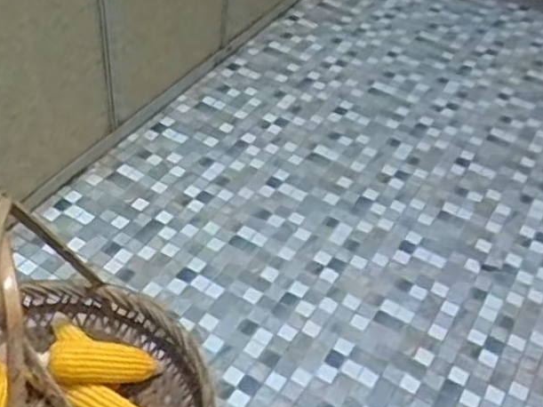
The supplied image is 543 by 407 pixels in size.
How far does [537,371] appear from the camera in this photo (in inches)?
43.47

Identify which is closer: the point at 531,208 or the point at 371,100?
the point at 531,208

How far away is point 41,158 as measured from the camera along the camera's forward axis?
122.4 centimetres

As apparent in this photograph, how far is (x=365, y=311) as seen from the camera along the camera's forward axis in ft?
3.84

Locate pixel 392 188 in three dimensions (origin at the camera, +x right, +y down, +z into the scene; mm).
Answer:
(244, -30, 1385)

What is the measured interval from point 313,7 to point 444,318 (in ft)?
3.34

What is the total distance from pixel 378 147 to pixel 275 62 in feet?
1.22

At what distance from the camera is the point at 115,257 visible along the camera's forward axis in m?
1.20

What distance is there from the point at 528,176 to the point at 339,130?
40.5cm

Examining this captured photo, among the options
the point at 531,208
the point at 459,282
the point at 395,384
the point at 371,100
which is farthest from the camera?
the point at 371,100

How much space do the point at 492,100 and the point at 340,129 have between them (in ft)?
1.29

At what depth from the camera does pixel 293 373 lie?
3.535 ft

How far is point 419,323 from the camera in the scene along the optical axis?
116.4cm

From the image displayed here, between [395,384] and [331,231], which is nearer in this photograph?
[395,384]

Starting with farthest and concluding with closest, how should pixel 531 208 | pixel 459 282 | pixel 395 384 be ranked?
1. pixel 531 208
2. pixel 459 282
3. pixel 395 384

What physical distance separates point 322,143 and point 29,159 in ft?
1.98

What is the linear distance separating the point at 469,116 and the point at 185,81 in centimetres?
65.7

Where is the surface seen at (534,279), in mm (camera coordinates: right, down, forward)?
(476, 137, 1254)

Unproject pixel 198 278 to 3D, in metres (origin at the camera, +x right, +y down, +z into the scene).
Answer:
(-0.127, 0.131, 1.185)

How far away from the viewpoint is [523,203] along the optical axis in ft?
4.54

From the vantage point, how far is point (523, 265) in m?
1.27

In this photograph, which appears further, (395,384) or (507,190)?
(507,190)

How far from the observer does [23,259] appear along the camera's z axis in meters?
1.17
